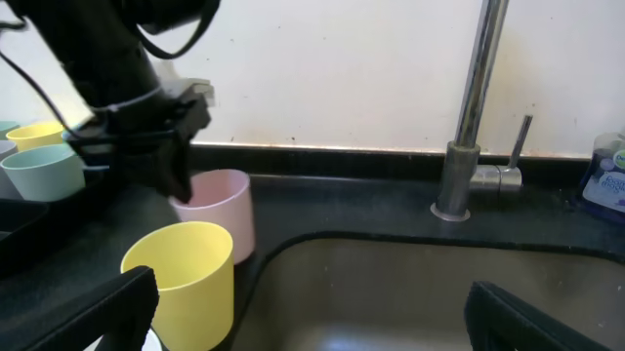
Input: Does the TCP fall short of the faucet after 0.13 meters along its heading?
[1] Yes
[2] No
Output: 1
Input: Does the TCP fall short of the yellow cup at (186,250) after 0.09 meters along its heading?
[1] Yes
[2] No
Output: 1
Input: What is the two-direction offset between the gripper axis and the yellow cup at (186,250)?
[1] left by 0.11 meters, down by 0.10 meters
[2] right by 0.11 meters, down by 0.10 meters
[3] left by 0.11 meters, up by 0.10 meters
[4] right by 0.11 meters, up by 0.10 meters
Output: 1
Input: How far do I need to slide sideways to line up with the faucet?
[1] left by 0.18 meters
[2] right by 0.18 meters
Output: 2
